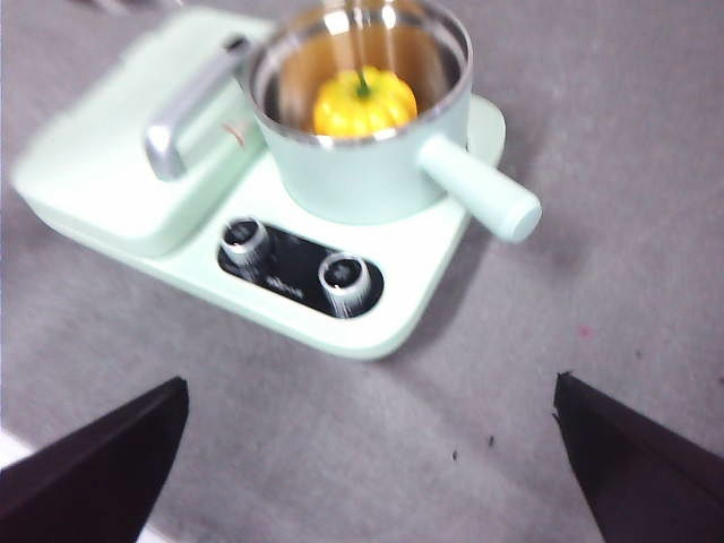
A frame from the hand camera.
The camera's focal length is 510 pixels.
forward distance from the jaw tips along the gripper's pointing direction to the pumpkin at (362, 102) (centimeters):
28
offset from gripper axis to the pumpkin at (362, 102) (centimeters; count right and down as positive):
-1, -5
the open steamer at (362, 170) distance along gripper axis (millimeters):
230
